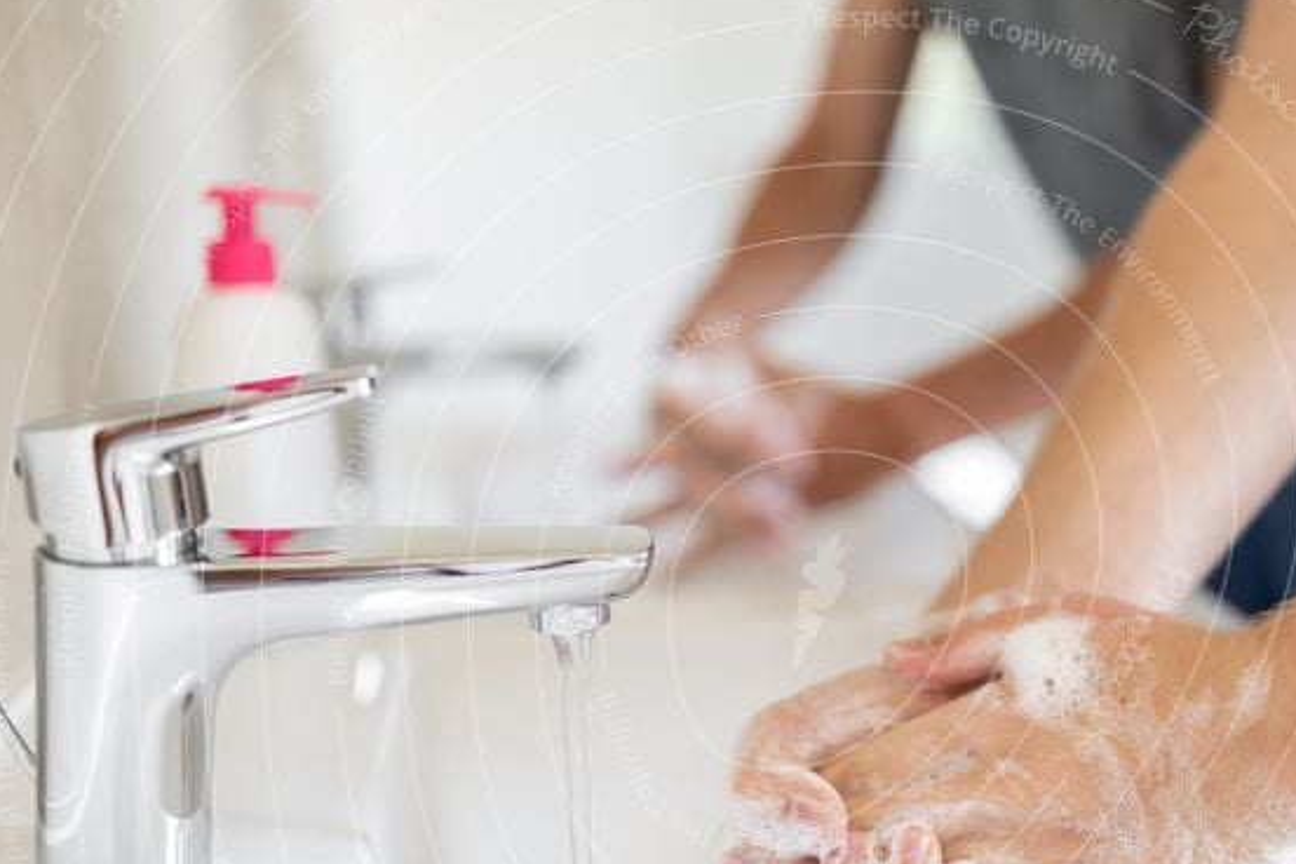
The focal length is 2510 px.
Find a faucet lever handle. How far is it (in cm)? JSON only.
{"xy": [151, 461], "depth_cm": 73.9}
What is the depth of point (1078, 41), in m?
1.176
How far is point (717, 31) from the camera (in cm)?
111.8
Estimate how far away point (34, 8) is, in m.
0.880
